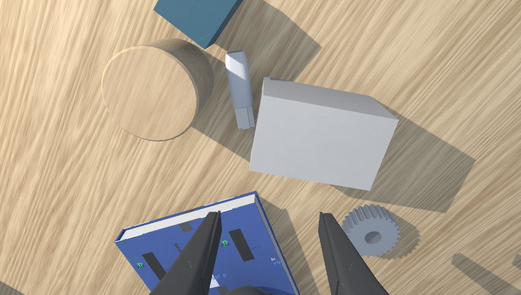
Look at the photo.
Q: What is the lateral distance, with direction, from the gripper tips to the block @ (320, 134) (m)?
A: 0.027 meters right
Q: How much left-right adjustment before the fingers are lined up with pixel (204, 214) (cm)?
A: 5.1 centimeters left
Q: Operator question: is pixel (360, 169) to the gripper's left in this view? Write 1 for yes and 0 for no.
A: 0
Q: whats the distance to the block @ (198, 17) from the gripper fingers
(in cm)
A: 10.7 centimeters
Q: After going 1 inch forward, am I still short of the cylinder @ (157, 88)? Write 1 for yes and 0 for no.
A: 1
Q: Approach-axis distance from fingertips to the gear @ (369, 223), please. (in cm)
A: 8.6 centimeters
